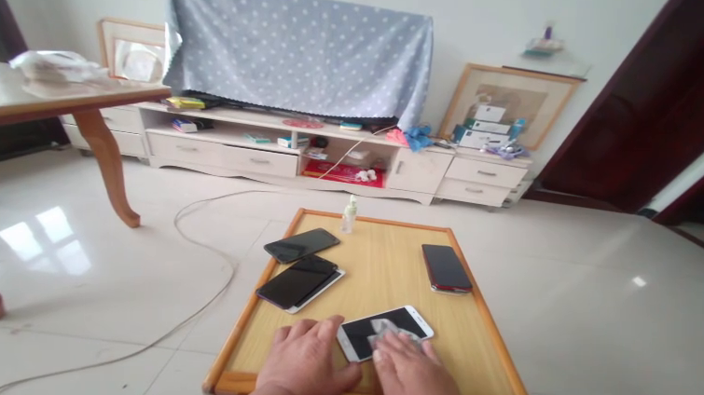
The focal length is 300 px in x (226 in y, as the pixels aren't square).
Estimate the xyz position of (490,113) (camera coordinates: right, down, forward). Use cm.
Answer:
(83.7, -66.7, 179.8)

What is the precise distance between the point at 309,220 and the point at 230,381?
0.47m

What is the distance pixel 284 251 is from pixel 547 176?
217.5 cm

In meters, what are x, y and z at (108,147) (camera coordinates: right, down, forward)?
(-0.873, -0.236, 1.089)

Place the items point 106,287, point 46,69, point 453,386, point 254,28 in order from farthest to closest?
point 254,28 > point 106,287 > point 46,69 > point 453,386

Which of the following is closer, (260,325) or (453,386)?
(453,386)

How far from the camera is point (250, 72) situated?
5.549ft

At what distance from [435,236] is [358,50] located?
4.701ft

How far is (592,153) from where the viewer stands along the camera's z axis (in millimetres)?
2038

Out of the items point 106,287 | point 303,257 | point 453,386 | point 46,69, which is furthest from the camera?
point 106,287

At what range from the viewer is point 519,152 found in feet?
5.73

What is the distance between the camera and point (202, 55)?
167.6 centimetres

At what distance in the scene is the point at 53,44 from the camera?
1.96 metres

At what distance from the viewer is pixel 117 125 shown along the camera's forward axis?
1.84 metres

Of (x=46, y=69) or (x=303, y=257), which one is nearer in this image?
(x=303, y=257)

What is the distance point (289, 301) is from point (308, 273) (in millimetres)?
86

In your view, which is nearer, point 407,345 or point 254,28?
point 407,345

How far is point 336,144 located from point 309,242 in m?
1.49

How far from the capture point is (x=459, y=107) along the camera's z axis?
1.92 m

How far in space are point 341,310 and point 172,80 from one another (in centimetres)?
202.1

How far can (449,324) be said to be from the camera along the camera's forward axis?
0.51 m

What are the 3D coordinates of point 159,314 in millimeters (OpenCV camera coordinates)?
(-619, 501, 954)

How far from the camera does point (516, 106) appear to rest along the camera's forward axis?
1.91 metres
